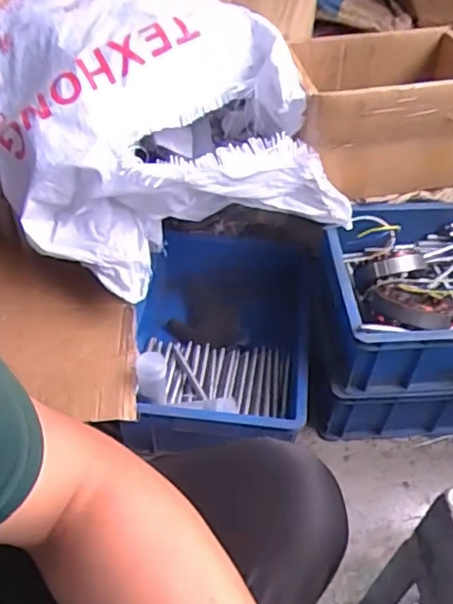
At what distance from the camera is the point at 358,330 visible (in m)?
0.838

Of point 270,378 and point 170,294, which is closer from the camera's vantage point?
point 270,378

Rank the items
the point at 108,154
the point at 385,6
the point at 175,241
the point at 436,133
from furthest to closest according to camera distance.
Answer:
the point at 385,6
the point at 175,241
the point at 436,133
the point at 108,154

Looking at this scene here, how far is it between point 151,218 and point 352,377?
1.312 feet

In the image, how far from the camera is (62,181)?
0.905m

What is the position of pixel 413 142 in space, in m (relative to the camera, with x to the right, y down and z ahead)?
(0.304, -0.259, 0.974)

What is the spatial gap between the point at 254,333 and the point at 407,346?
354 millimetres

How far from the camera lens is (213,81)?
0.966 metres

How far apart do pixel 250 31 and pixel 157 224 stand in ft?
1.097

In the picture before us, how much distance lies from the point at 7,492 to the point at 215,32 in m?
0.802

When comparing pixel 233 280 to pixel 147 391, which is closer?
pixel 147 391

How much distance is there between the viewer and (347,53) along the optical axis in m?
1.036

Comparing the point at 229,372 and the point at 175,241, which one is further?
the point at 175,241

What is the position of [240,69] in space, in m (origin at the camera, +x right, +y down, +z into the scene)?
(0.023, -0.373, 0.975)

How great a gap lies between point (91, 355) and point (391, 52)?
2.365 ft

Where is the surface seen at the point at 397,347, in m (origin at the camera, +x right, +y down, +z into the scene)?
(0.244, 0.065, 0.859)

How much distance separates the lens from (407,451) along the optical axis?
1.045 meters

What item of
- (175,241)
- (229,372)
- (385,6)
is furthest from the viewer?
(385,6)

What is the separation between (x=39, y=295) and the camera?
106.0 centimetres

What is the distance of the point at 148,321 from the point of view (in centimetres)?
112.4

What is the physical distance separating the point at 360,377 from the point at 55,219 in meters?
0.523

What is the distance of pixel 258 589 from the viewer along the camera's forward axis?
436 millimetres

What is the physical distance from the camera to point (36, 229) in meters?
0.934
